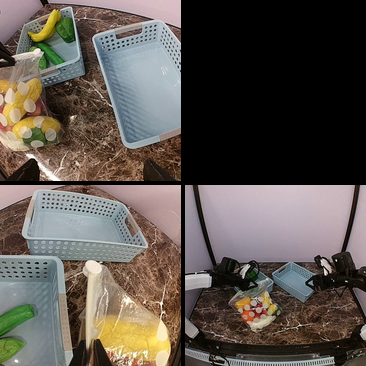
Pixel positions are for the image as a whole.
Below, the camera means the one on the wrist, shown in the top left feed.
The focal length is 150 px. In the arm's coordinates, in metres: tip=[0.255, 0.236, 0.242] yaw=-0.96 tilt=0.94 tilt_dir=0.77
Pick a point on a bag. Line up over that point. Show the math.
Bag: pixel (18, 107)
Going straight down, the gripper lands at: (113, 165)
Gap right in the picture ≈ -0.169 m
Gap up in the picture ≈ 0.102 m
Picture right, in the arm's axes = (cos(yaw), sin(yaw)) = (cos(-0.96), sin(-0.96)) = (0.574, -0.819)
Picture up, in the arm's axes = (-sin(yaw), cos(yaw)) = (0.819, 0.574)
Move = gap right × picture right + gap up × picture up = -0.169 × (0.574, -0.819) + 0.102 × (0.819, 0.574) = (-0.013, 0.197) m
Goal = tip + move = (0.255, 0.236) + (-0.013, 0.197) = (0.242, 0.433) m
Length of the move = √((-0.013)² + 0.197²) = 0.197 m
Lined up before moving (within 0.02 m)? 0.197 ≥ 0.02, so no
